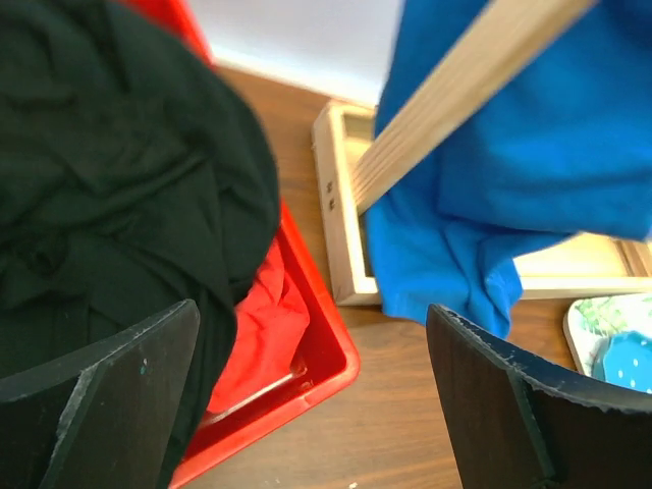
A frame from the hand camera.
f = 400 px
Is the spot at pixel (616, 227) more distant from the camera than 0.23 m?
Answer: Yes.
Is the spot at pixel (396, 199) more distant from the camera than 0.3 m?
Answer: Yes.
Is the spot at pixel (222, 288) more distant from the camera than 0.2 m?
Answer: Yes.
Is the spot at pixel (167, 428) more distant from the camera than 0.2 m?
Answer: No.
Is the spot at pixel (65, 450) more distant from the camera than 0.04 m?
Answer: Yes.
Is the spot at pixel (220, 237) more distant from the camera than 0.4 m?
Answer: No.
